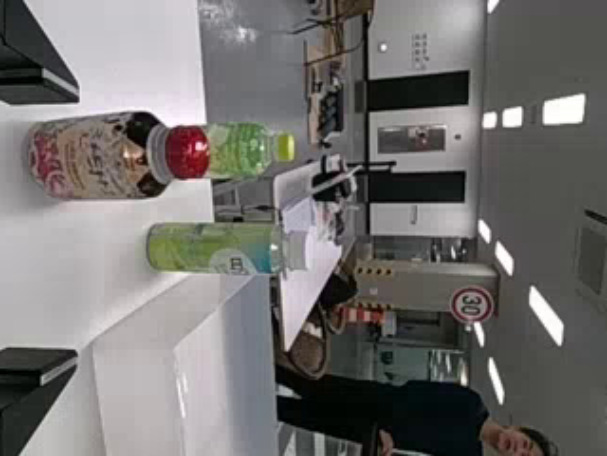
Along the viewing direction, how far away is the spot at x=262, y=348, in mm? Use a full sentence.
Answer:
The distance between the lens and the spot at x=262, y=348 is 613 millimeters.
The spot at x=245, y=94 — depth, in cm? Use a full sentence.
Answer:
Measured from the camera, the spot at x=245, y=94 is 317.7 centimeters away.
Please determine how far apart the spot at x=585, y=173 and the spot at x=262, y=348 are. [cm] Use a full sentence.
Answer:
Measured point to point, the spot at x=585, y=173 and the spot at x=262, y=348 are 441.8 centimeters apart.
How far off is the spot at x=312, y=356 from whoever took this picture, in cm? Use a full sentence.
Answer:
The range from the camera to the spot at x=312, y=356 is 177.7 centimeters.
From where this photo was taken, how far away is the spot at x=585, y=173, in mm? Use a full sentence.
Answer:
The spot at x=585, y=173 sits 4065 millimeters from the camera.
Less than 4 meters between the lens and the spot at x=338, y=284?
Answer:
Yes
